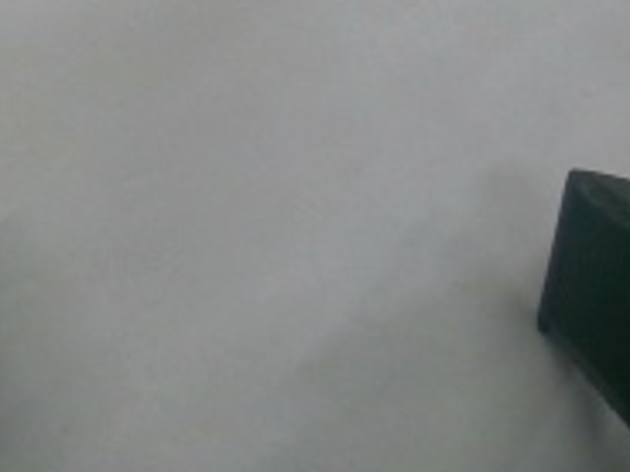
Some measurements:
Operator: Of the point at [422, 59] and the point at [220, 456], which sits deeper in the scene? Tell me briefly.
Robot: Farther: the point at [422, 59]
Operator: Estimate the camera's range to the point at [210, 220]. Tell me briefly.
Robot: Roughly 11 cm from the viewpoint.
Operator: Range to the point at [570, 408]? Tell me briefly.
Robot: About 11 cm.
